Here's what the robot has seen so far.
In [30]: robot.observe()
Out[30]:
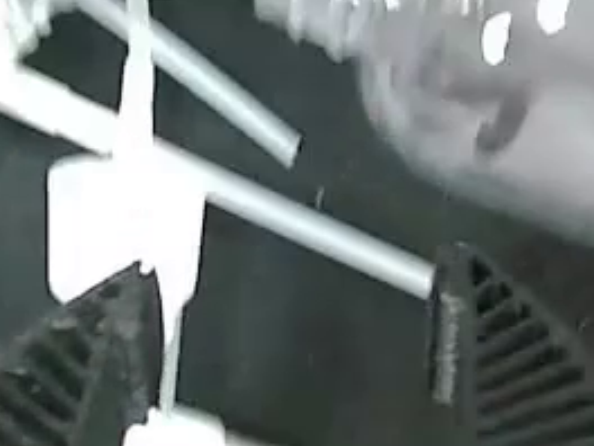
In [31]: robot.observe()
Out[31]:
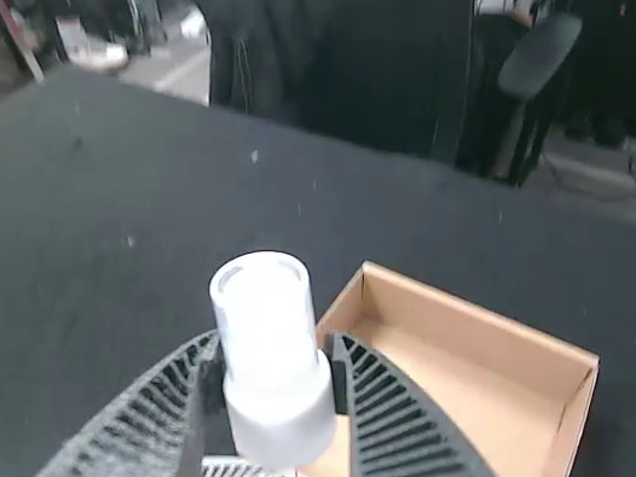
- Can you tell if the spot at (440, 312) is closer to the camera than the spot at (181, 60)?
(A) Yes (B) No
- A
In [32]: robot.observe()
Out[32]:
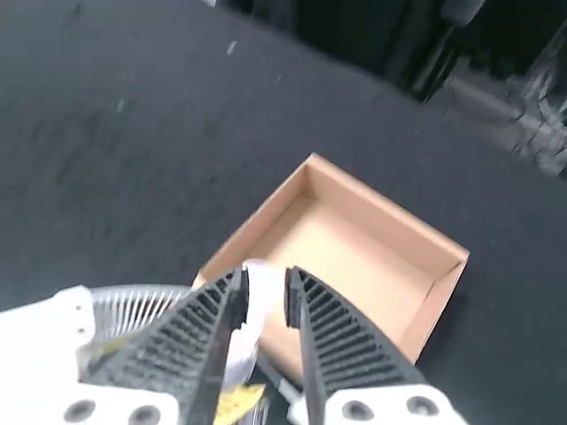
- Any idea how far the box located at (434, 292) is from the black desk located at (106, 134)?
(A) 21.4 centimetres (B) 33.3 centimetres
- B
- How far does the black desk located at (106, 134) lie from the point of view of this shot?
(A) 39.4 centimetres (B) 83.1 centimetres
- A
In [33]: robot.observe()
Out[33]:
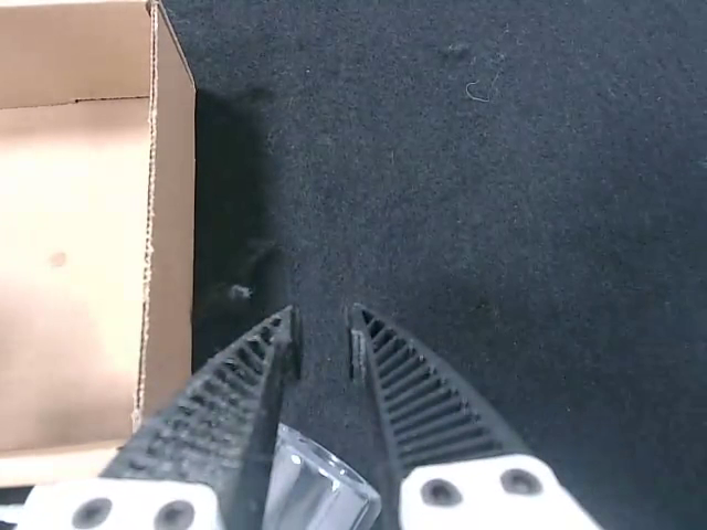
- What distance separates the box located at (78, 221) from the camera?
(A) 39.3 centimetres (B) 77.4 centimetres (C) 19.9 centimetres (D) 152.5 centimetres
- C
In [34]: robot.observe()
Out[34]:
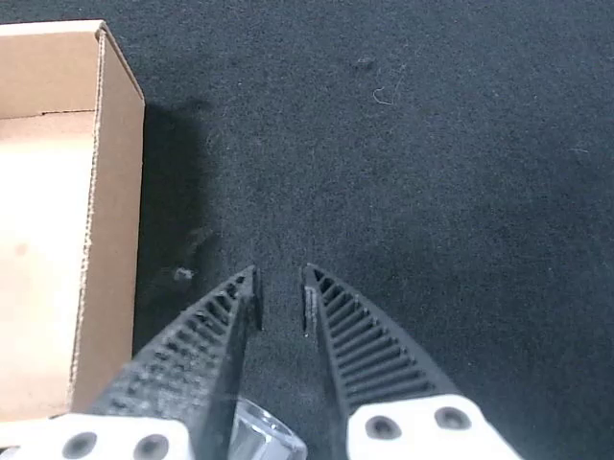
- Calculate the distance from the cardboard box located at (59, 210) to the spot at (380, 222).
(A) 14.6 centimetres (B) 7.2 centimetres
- A
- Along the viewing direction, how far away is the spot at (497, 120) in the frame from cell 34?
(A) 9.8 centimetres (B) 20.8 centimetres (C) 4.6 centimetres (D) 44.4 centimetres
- B
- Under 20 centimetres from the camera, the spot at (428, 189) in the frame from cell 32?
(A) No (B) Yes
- A
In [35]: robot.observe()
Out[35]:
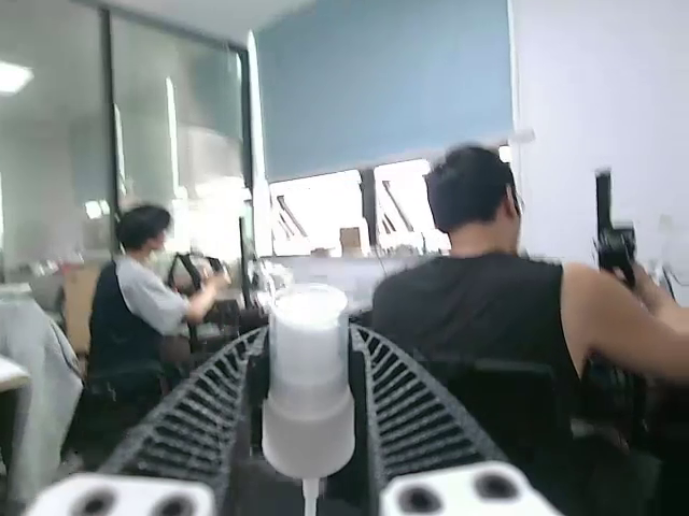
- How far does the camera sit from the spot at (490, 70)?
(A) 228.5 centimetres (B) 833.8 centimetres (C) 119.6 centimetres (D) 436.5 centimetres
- A
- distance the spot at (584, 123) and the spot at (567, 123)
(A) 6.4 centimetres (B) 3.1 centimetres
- A
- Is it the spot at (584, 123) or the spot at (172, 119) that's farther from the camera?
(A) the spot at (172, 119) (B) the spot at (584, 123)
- A
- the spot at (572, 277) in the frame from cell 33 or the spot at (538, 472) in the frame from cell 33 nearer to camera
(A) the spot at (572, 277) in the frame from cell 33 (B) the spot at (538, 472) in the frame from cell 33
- B
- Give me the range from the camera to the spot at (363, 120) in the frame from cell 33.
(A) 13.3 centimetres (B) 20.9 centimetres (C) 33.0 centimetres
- B
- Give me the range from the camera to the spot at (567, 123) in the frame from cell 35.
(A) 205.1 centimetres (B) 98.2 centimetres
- A
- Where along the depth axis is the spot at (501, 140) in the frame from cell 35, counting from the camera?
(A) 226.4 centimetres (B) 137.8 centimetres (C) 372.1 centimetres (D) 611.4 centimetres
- A
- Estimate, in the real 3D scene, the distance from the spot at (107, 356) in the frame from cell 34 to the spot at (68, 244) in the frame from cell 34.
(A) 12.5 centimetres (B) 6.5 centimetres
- B
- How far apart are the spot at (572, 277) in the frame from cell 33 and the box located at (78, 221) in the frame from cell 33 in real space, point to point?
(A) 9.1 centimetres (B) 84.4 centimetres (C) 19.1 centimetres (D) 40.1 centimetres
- C
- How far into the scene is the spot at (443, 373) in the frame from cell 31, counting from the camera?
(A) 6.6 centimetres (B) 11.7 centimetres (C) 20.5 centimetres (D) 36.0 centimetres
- D
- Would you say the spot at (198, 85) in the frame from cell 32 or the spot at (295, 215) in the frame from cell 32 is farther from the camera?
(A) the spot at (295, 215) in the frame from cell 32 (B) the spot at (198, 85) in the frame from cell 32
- B
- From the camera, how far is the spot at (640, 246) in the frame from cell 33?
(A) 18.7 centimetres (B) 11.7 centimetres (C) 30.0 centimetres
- A
